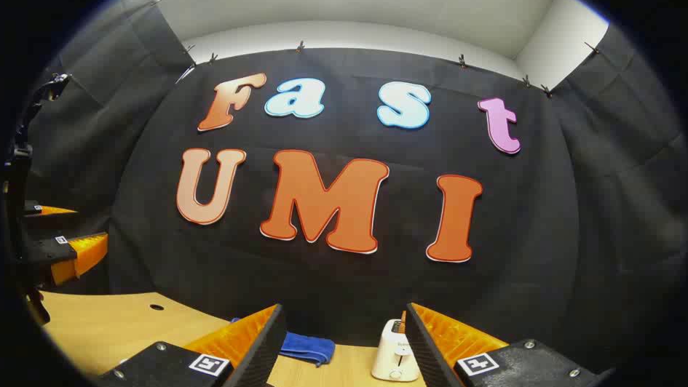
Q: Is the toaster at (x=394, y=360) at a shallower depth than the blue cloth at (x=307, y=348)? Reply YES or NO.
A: YES.
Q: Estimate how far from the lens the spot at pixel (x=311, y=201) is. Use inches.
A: 26.1 in.
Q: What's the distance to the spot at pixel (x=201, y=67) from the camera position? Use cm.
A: 98.1 cm.
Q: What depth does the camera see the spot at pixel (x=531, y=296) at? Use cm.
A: 52.0 cm.
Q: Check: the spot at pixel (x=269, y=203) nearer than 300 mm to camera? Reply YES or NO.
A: NO.
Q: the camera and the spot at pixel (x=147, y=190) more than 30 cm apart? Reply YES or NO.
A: YES.
